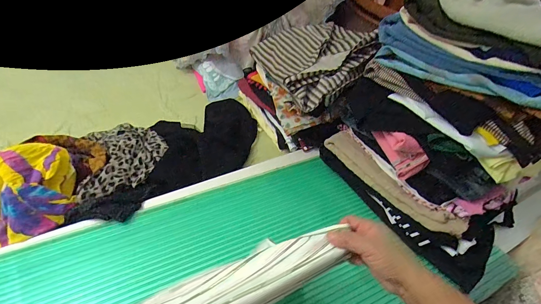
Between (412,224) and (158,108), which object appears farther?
(158,108)

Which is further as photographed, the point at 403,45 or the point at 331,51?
the point at 331,51

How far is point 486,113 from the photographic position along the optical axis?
434 millimetres

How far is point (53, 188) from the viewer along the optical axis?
0.586 m

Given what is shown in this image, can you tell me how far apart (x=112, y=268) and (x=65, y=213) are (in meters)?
0.146

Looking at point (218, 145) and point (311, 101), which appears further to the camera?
point (218, 145)

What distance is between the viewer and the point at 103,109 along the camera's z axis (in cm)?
87.0

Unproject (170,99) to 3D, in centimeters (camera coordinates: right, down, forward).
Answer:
(-31.2, -16.4, 93.0)

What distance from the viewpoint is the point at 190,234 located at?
2.054 feet

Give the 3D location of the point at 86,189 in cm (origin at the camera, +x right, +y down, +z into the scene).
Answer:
(-37.1, 7.5, 59.6)

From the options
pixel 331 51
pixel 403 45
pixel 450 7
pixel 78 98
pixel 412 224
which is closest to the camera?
pixel 450 7

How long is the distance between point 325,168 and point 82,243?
19.90 inches

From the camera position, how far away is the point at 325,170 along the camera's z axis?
669mm

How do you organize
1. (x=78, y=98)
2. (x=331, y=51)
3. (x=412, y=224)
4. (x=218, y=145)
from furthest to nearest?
(x=78, y=98) > (x=218, y=145) > (x=331, y=51) > (x=412, y=224)

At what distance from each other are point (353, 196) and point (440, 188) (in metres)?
0.173

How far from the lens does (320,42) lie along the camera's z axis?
68.3cm

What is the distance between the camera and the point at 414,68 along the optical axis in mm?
509

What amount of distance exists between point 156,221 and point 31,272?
0.209 metres

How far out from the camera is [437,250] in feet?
1.806

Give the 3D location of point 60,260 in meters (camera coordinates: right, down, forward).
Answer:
(-0.371, 0.191, 0.522)

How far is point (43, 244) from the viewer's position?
0.519m

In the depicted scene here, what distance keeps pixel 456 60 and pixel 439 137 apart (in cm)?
12.2

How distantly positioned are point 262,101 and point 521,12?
0.558m
